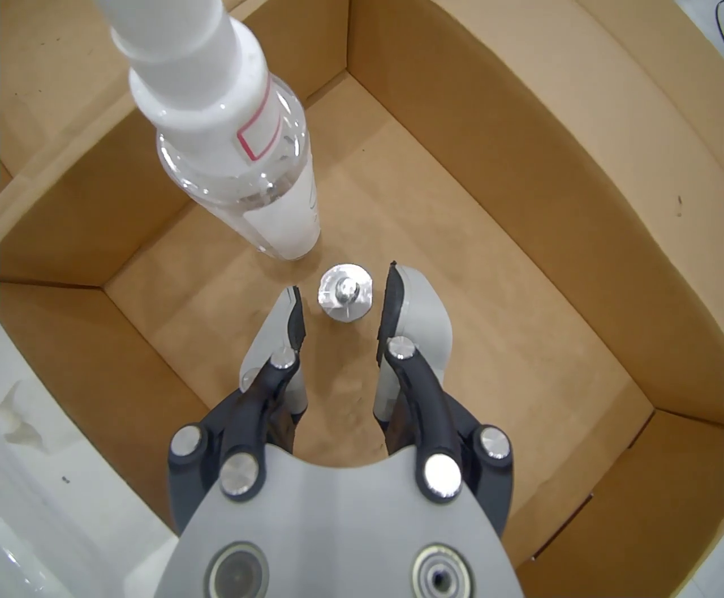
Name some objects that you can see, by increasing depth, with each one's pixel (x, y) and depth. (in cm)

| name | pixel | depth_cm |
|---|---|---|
| silver metal part | [241, 569] | 4.4 |
| silver metal part | [359, 532] | 4.9 |
| clear plastic bottle | [232, 134] | 5.4 |
| silver metal part | [442, 474] | 5.5 |
| silver metal part | [238, 474] | 5.6 |
| silver metal part | [496, 443] | 6.7 |
| silver metal part | [185, 441] | 6.8 |
| silver metal part | [282, 358] | 8.8 |
| silver metal part | [401, 347] | 8.9 |
| brown cardboard box | [554, 169] | 11.7 |

